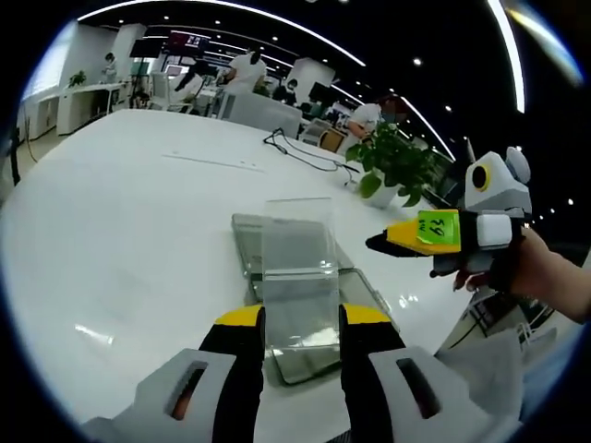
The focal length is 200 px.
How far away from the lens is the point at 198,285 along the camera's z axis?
7.51 inches

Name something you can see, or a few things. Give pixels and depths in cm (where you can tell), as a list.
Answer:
- clear divider [297,268]
- box [365,295]: 24.0 cm

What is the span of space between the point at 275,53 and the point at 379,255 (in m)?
6.168

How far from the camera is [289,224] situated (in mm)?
144

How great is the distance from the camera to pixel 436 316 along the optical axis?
308 mm

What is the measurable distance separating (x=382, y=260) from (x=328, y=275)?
32.5 cm

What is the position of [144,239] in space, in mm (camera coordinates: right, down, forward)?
(-206, 25, 196)

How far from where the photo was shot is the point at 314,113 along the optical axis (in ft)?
11.510

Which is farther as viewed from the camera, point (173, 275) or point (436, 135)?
point (436, 135)

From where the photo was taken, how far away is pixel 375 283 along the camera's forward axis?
0.326 metres

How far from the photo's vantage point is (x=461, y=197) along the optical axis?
1518mm

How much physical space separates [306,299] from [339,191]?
558mm

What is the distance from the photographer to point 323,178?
68.9cm

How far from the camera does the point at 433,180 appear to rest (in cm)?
56.8

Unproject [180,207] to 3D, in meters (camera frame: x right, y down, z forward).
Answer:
(-0.196, -0.022, 0.275)

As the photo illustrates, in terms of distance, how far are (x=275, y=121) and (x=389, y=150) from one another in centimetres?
76.6

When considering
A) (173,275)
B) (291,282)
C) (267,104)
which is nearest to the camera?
(291,282)

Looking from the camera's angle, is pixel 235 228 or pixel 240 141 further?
pixel 240 141
